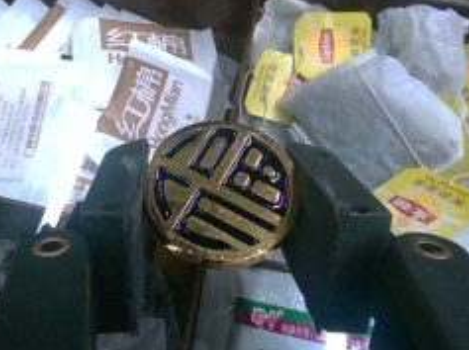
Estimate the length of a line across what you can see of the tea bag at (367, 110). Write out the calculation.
Physical span ~ 5.1 cm
Edges: (325, 74), (437, 171)
Span in pixels = sqrt((437 - 325)**2 + (171 - 74)**2) = 148 px
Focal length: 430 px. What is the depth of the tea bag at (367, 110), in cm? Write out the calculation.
Distance = focal length * physical span / span in pixels = 430 * 5.1 / 148 = 14.8 cm
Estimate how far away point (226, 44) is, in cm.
21.0
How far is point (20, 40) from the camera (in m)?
0.191
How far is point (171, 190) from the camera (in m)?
0.081
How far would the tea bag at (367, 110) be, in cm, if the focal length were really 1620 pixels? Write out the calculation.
Distance = focal length * physical span / span in pixels = 1620 * 5.1 / 148 = 55.8 cm
